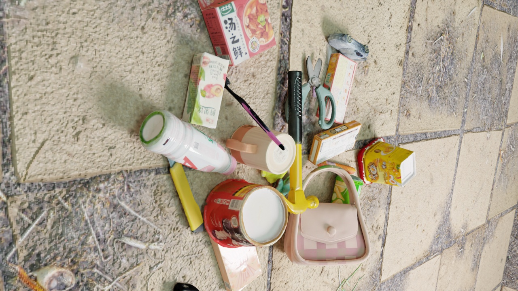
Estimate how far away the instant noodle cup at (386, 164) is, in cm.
101.6
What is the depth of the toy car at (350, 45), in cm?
87.0
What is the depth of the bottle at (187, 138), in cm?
63.7
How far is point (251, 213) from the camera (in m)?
0.643
